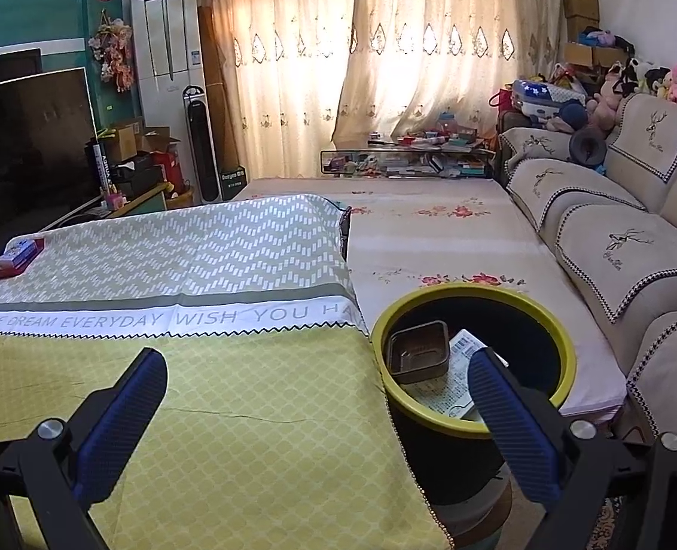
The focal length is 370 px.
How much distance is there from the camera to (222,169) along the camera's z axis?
8.901 feet

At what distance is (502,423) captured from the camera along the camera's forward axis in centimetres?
8.8

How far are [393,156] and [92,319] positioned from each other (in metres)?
2.50

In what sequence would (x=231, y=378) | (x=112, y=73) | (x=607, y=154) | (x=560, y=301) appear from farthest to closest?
1. (x=112, y=73)
2. (x=607, y=154)
3. (x=560, y=301)
4. (x=231, y=378)

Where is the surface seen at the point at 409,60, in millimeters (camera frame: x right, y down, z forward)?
(565, -1619, 2427)

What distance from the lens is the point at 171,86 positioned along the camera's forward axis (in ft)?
7.32

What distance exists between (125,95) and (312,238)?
2565 mm

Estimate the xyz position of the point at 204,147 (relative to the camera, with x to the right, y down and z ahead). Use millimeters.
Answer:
(-948, -895, 2372)

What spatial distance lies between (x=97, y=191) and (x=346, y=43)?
2081mm

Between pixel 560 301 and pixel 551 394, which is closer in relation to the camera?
pixel 551 394

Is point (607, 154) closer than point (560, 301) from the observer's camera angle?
No

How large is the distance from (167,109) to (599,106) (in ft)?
9.78

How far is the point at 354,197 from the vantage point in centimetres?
218.1

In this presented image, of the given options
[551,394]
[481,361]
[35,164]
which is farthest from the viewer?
[35,164]

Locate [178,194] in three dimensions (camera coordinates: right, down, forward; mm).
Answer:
(-1128, -560, 2379)

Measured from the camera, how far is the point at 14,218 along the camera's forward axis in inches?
50.58

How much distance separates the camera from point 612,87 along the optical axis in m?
1.59

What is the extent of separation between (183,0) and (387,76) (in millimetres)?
1683

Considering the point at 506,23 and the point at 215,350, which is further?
the point at 506,23

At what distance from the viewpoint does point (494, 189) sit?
2.20 metres

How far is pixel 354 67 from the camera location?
251.1 centimetres

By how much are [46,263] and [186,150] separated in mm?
2209

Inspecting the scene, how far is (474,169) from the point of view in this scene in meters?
2.39
